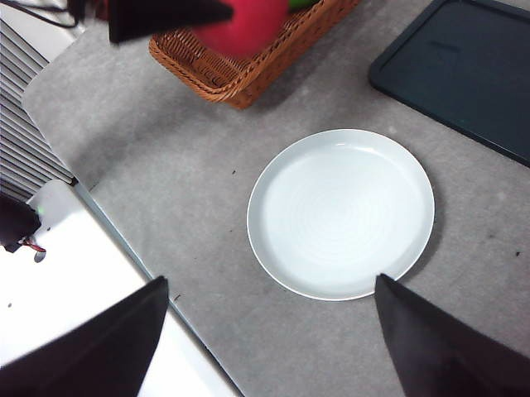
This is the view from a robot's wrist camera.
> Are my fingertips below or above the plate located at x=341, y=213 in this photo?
Below.
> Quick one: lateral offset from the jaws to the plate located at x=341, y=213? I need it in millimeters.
72mm to the right.
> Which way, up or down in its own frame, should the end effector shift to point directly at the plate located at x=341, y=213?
Down.
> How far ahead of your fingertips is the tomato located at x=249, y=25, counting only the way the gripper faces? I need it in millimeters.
209mm.
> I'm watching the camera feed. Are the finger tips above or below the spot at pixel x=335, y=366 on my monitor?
Above.
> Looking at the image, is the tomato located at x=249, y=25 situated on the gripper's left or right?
Left.
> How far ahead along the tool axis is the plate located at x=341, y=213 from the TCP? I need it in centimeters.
25cm.
